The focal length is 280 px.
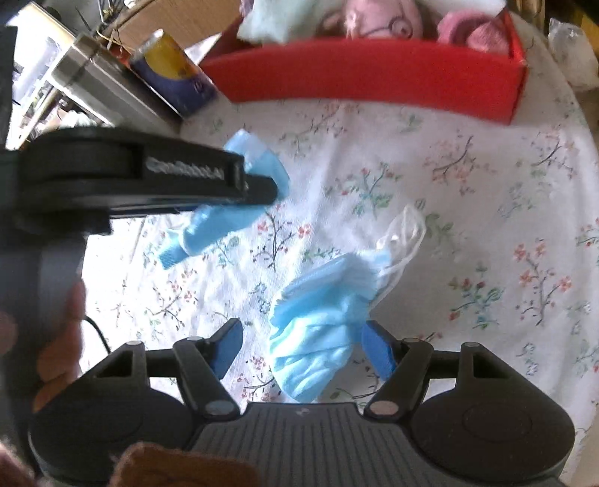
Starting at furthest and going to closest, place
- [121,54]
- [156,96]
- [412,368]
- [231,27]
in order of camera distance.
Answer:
[121,54] → [156,96] → [231,27] → [412,368]

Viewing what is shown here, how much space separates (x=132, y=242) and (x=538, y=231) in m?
0.384

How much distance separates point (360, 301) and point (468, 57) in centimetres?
17.5

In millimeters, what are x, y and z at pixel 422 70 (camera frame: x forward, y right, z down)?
(151, 86, -135)

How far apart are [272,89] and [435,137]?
0.157 metres

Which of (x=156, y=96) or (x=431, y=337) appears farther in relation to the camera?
(x=156, y=96)

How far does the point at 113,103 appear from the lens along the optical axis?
210 mm

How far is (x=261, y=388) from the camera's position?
193mm

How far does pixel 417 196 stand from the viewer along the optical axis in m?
0.180

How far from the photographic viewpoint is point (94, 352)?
0.907 ft

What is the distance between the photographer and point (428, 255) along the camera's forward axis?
170mm

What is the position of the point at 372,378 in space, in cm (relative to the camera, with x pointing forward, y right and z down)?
(16.6, 4.6, 7.6)

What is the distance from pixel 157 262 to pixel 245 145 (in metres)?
0.166

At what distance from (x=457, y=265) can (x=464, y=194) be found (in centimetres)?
5.1

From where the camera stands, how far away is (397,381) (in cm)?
6.7

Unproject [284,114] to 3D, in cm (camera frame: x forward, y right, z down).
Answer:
(24.0, -1.6, -13.9)

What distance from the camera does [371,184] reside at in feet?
0.638

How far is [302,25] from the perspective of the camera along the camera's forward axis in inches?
6.31

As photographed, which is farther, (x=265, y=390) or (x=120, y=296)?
(x=120, y=296)

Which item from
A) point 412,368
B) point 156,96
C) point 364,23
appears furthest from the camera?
point 156,96

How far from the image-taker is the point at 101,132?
50mm

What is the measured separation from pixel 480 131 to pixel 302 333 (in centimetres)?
20.2

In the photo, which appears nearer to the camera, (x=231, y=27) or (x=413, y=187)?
(x=413, y=187)
